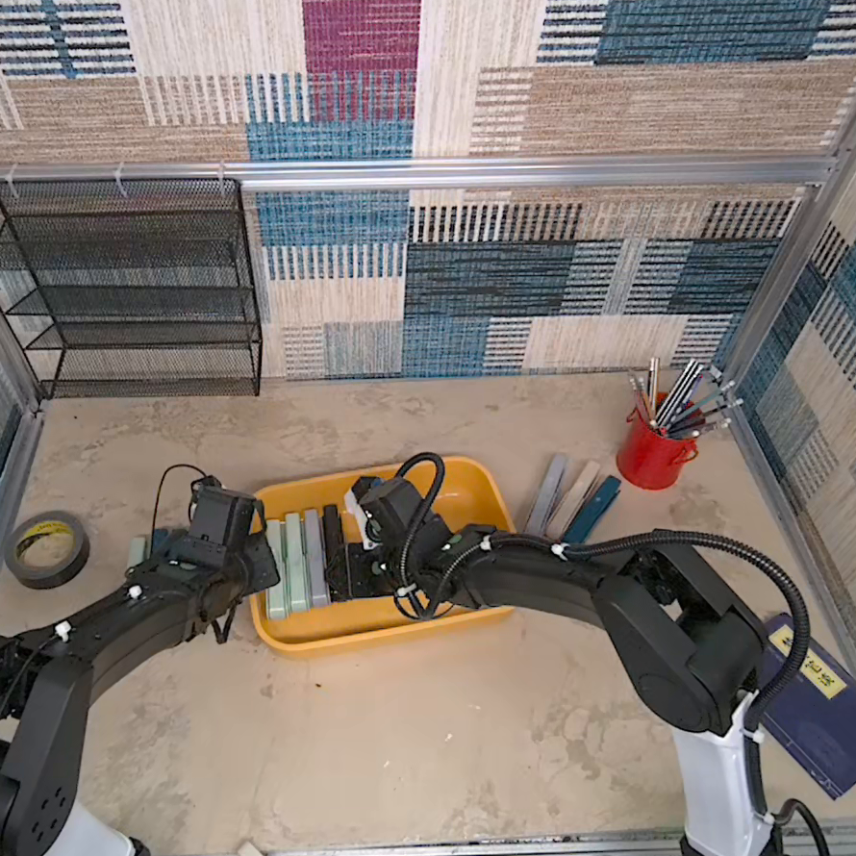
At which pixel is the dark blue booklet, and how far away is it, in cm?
(837, 722), 86.3 cm
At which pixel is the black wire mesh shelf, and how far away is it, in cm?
(104, 287), 111.9 cm
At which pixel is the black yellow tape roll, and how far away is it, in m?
(45, 552), 1.030 m
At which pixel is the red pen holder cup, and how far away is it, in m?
(647, 458), 1.051 m
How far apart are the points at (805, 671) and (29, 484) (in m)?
1.097
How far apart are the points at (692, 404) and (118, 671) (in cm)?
85.0
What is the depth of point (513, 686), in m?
0.902
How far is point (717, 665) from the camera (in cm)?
53.3
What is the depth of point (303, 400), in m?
1.222
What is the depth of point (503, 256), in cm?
109.9
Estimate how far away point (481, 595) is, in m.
0.700
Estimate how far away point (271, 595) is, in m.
0.943
